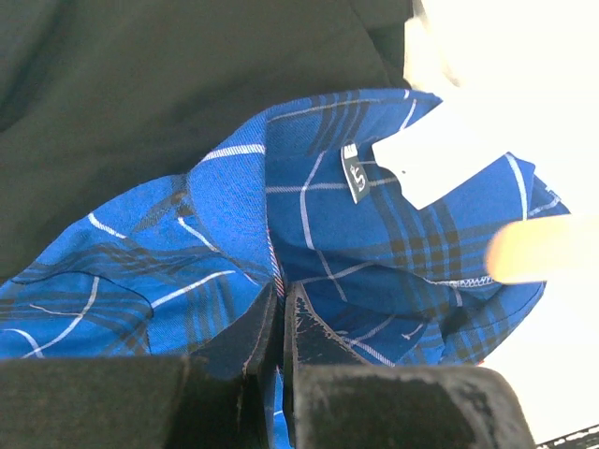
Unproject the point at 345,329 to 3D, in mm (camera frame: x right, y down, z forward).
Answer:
(27, 66, 234)

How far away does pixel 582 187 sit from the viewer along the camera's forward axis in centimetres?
26.8

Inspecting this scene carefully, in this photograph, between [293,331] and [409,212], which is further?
[409,212]

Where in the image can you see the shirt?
(355, 243)

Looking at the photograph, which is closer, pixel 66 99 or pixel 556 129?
pixel 66 99

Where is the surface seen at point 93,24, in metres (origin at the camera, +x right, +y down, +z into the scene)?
(-0.125, -0.120, 0.213)

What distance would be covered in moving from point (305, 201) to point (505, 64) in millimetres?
171

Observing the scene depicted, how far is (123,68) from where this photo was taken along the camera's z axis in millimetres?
216

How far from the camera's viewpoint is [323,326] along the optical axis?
9.4 centimetres

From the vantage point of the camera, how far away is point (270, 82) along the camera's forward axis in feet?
0.723

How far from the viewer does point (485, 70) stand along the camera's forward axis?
0.821 feet

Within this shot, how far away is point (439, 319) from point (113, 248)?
0.216 meters

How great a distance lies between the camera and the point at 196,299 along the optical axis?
0.814 feet

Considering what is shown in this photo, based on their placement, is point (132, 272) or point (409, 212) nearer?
point (409, 212)

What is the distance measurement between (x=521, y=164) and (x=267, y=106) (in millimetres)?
153

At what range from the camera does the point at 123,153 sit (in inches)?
8.80

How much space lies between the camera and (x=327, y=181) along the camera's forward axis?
8.66 inches

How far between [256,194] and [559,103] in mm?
241
